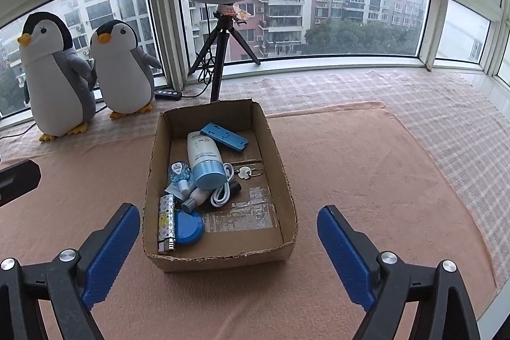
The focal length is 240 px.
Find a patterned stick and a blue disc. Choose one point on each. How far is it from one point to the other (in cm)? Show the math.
Patterned stick: pixel (166, 218), depth ≈ 28.4 cm
Blue disc: pixel (188, 228), depth ≈ 28.3 cm
Offset in the image plane ≈ 2.9 cm
Depth offset = 28.4 − 28.3 = 0.1 cm
Straight-line distance = √(offset in the image plane² + depth offset²) = √(2.9² + 0.1²) = 2.9 cm
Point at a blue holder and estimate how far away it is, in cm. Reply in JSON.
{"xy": [225, 136], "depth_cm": 39.7}
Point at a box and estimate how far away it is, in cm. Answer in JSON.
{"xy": [274, 155], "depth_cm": 32.2}
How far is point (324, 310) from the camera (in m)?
0.209
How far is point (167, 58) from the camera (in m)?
0.517
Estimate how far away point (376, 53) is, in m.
0.626
